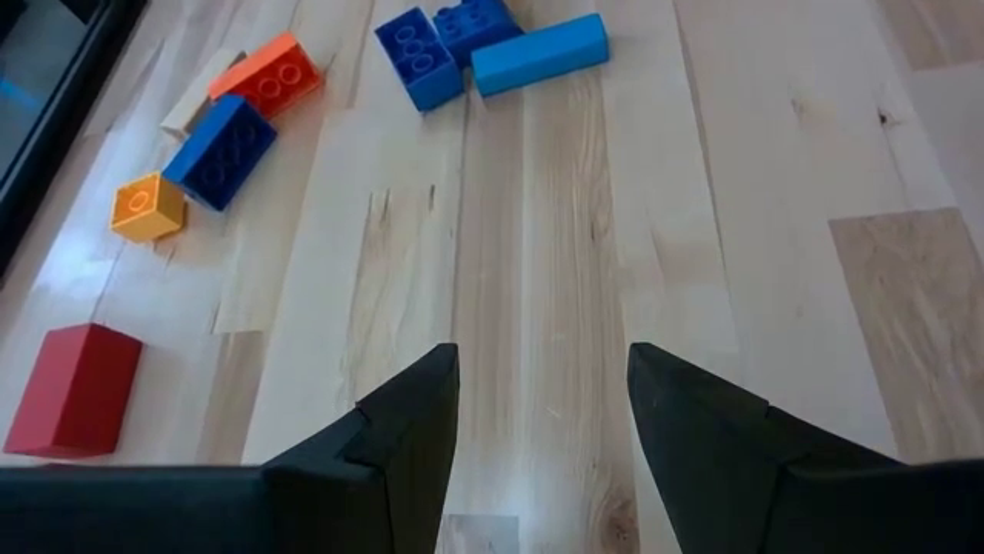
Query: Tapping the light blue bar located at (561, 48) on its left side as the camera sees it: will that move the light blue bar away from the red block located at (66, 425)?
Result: yes
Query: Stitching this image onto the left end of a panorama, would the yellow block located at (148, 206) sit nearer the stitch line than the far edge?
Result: no
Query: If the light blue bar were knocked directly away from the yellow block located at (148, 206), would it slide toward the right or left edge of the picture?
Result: right
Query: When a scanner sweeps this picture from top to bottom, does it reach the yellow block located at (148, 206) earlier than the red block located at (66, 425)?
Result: yes
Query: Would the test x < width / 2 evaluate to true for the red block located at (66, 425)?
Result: yes
